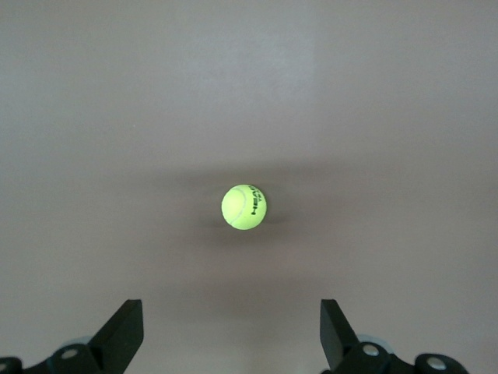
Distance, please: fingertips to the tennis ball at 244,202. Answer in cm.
Roughly 26.3 cm.
